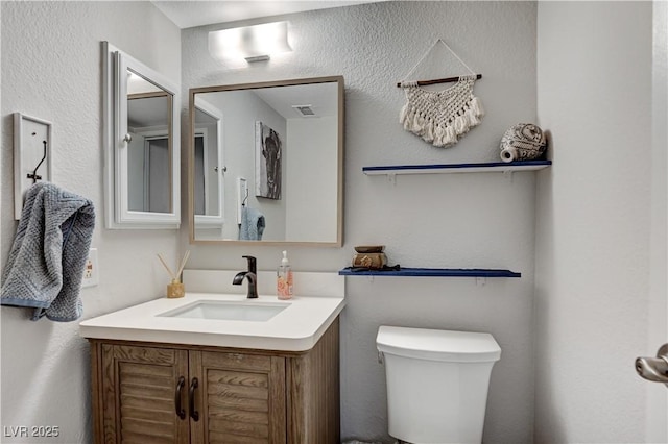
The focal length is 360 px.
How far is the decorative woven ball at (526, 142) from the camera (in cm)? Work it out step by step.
Edges: (499, 142), (547, 142)
Real size: about 19.0 cm
Apparent size = 547 - 499 = 48 px
Depth = focal length * real size / apparent size = 360 * 19.0 / 48 = 142.5 cm
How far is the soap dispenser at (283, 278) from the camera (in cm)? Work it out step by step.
Edges: (285, 250), (285, 300)
Real size: about 23.1 cm
Apparent size = 300 - 250 = 50 px
Depth = focal length * real size / apparent size = 360 * 23.1 / 50 = 166.3 cm
